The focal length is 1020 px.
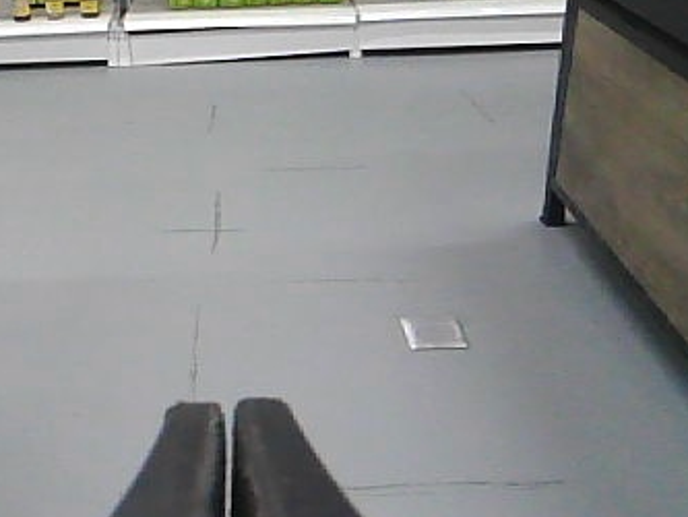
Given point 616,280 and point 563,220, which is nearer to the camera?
point 616,280

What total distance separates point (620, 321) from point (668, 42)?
1.924 ft

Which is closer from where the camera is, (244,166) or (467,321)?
(467,321)

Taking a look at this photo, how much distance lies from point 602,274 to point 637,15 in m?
0.603

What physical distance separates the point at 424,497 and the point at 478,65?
250.2cm

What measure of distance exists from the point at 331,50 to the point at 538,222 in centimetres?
165.1

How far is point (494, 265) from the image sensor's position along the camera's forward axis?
2363 millimetres

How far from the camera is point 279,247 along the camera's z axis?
244.2cm

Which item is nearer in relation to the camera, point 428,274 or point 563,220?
point 428,274

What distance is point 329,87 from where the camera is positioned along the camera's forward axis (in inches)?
142.70

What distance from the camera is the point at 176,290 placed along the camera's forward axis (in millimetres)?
2231

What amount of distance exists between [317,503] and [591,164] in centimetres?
222.6

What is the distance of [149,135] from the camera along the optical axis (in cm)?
317.9

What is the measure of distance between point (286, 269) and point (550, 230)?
661mm

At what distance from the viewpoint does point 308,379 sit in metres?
1.921

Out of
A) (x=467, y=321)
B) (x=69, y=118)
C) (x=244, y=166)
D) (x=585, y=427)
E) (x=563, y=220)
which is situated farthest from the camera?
(x=69, y=118)

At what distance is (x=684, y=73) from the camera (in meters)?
1.754

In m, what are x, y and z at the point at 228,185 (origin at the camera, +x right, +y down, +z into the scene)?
(-0.318, -0.201, 2.790)

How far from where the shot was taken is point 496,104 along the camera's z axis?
135.60 inches

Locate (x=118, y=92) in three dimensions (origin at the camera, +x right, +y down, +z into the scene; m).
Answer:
(-0.807, -0.598, 3.593)

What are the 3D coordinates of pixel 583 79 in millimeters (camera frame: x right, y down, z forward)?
(505, -383, 2255)

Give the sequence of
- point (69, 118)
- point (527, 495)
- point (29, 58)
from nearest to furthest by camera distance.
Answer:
1. point (527, 495)
2. point (69, 118)
3. point (29, 58)

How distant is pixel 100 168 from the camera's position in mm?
2901
